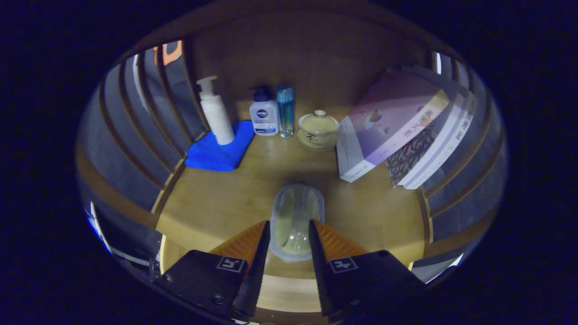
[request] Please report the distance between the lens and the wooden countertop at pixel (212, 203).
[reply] Around 216 mm.
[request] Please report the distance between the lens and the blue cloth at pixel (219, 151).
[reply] Around 276 mm.
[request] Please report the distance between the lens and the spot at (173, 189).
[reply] Around 227 mm.
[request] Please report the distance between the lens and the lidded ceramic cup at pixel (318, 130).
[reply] Around 257 mm.
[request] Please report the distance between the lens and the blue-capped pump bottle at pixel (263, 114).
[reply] Around 281 mm.
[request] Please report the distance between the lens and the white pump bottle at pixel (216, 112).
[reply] Around 241 mm.
